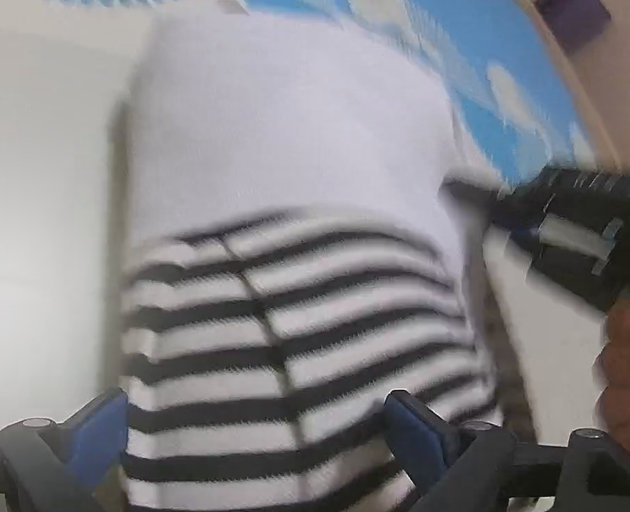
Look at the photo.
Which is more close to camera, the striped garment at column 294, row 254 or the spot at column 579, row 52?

striped garment at column 294, row 254

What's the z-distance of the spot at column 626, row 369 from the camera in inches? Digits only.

8.2

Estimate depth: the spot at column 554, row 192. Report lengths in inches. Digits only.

8.5

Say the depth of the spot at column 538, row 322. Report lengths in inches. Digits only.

17.5

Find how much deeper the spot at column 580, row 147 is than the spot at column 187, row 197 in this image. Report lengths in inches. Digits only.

28.0

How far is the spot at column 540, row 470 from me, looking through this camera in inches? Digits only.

3.4

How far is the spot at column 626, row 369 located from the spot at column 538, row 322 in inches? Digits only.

9.6

